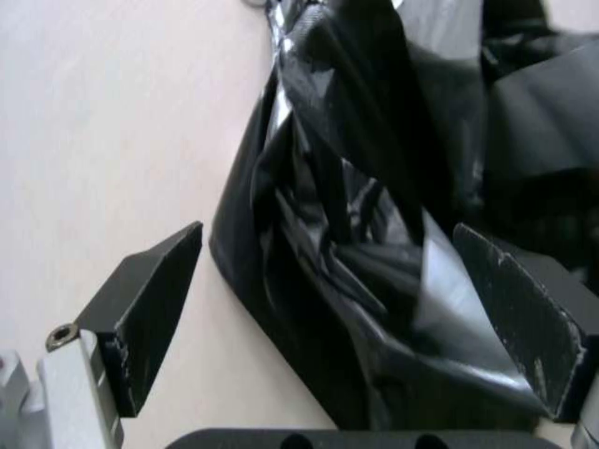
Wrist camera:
Depth to the spot at <229, 88>, please. Use m. Tell me briefly.
=> 0.264 meters, roughly.
Which sits closer to the camera, the spot at <280, 320> or the spot at <560, 324>, in this frame? Tell me briefly.
=> The spot at <560, 324>, I think.
Tell me the distance from the camera to the spot at <77, 25>. Use m. Answer in a sentence.
=> Its depth is about 0.239 meters.
Give the 3D distance separating the spot at <560, 324> and the spot at <229, 88>. Use m. Tell me briefly.
=> ~0.251 meters
How far off is the spot at <116, 252> from whoever took this picture? Use m. Answer in a sentence.
=> The spot at <116, 252> sits about 0.253 meters away.
The spot at <172, 58> is how far from the camera? Use m. Tell me briefly.
=> Roughly 0.253 meters from the viewpoint.
In the actual world, the spot at <211, 275> is how far from the spot at <172, 58>? Use m. Answer in a sentence.
=> I'd say 0.142 meters.
